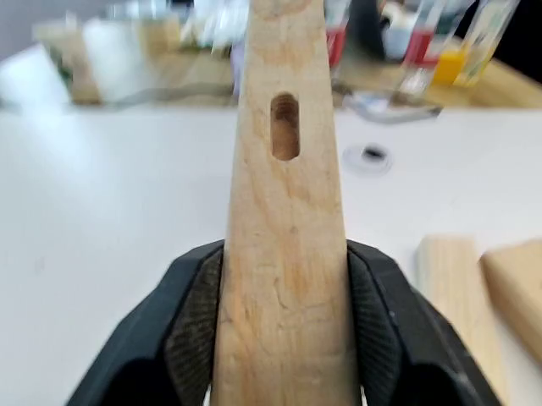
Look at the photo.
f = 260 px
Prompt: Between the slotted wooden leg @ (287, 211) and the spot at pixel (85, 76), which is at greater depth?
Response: The spot at pixel (85, 76)

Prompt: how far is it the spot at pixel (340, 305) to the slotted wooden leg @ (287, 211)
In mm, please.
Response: Approximately 36 millimeters

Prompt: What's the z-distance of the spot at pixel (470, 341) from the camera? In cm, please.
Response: Approximately 14.9 centimeters

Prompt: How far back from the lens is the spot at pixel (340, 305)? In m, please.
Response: Approximately 0.079 meters

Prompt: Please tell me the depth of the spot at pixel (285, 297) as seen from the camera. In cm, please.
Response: Approximately 8.0 centimeters

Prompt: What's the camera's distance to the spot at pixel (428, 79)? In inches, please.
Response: Approximately 19.9 inches

